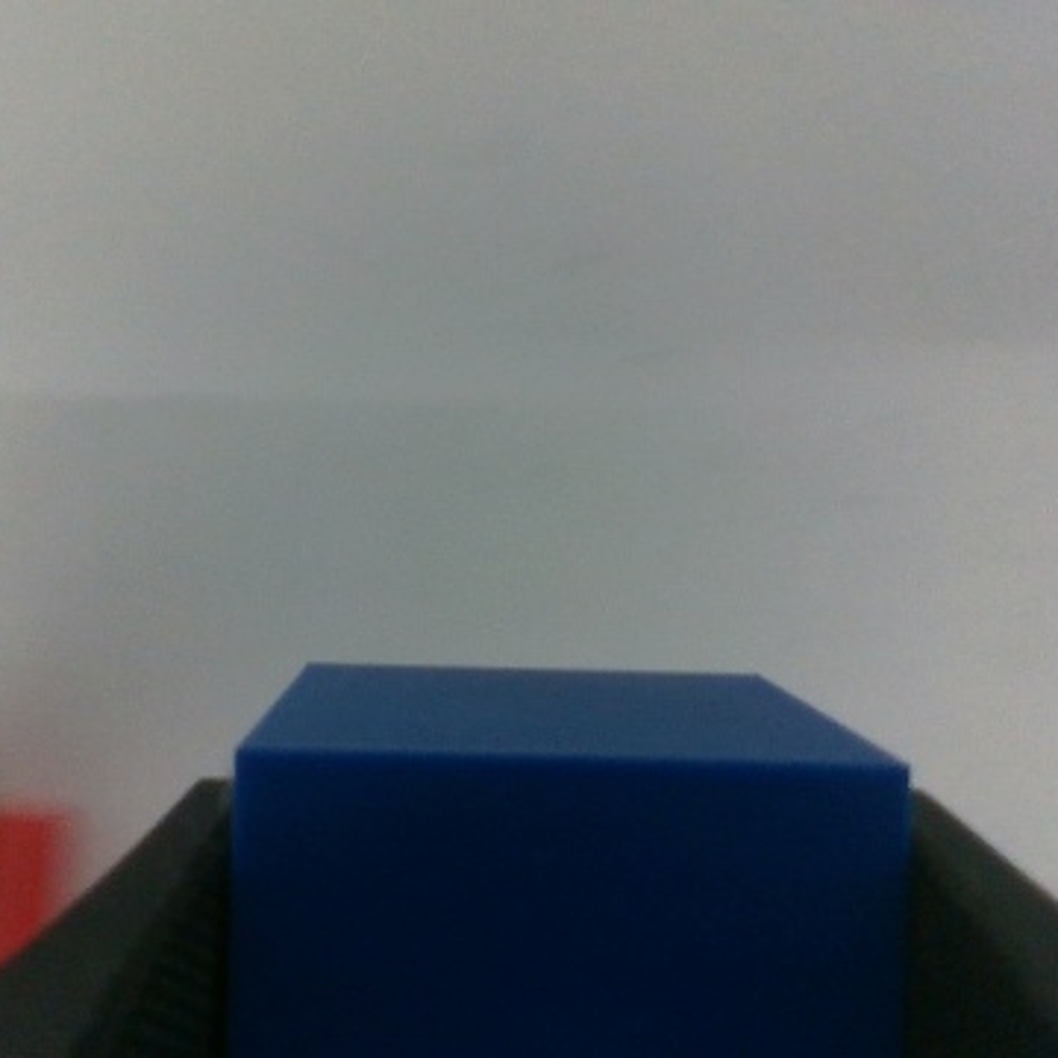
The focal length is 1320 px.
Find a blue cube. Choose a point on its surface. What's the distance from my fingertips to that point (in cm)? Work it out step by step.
Where the fingertips would meet: pixel (538, 894), depth ~ 11.9 cm
Blue cube: pixel (571, 862), depth ~ 10.4 cm
Ahead = object depth - fingertip depth = 10.4 - 11.9 = -1.5 cm
Right of the fingertips ~ 0.2 cm
Down from the fingertips ~ -0.7 cm
Straight-line distance = sqrt(ahead**2 + right**2 + down**2) = sqrt((-1.5)**2 + 0.2**2 + (-0.7)**2) = 1.7 cm
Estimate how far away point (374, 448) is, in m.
0.331
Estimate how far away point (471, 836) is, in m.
0.103
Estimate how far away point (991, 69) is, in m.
0.359
